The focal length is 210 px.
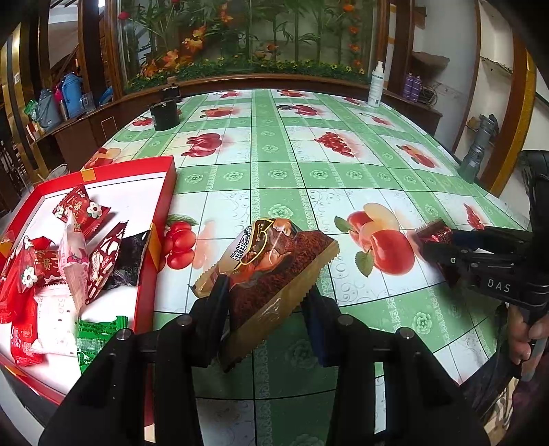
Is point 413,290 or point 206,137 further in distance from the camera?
point 206,137

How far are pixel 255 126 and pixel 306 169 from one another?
0.557 ft

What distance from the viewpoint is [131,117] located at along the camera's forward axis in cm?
109.2

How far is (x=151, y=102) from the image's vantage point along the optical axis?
1055mm

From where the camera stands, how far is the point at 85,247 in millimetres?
121

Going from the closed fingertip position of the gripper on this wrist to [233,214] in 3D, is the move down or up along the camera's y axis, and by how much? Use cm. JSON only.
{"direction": "up", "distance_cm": 4.5}

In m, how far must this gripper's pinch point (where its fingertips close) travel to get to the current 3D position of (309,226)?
0.080

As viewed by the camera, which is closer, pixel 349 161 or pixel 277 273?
pixel 277 273

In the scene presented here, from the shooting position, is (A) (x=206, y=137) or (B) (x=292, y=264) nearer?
(B) (x=292, y=264)

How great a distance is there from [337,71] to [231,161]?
1.369 meters

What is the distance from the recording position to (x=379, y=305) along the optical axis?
0.135 m

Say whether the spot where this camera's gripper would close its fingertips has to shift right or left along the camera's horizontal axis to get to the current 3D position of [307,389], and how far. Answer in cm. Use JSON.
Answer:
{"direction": "right", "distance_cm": 2.6}

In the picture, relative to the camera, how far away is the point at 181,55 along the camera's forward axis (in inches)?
36.03

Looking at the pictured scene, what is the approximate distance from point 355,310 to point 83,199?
27.5 cm

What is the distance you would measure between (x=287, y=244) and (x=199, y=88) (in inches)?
52.27

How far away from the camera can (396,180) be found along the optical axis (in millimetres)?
254

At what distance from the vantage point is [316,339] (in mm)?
74

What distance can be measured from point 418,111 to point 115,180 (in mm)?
1745

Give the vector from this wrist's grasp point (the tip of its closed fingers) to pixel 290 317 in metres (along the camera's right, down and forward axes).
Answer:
(0.018, 0.027, 0.003)

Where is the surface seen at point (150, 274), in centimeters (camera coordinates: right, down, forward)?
(-8.3, 3.5, 13.5)

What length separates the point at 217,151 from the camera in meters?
0.290

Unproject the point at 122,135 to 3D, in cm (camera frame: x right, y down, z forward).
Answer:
(-31.3, -20.0, 36.0)

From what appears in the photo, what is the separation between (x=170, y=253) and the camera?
6.59 inches

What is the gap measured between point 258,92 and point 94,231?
0.614m

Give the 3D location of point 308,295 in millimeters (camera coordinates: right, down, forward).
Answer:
(21, 34, 97)

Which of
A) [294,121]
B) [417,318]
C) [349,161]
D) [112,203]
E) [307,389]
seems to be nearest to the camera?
[307,389]

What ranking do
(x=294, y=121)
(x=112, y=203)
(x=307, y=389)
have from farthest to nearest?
1. (x=294, y=121)
2. (x=112, y=203)
3. (x=307, y=389)
